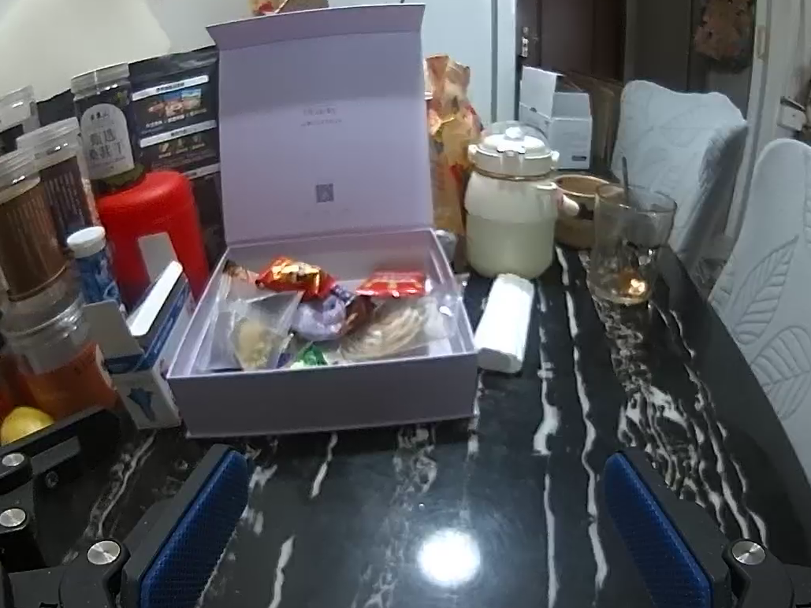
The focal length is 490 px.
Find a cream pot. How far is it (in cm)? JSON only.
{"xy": [513, 199], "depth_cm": 46.2}
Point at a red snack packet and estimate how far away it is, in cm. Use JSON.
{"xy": [386, 281], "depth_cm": 43.3}
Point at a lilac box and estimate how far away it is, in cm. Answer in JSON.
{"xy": [320, 107], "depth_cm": 47.2}
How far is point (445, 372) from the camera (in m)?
0.331
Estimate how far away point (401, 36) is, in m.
0.468
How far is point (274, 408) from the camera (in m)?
0.326
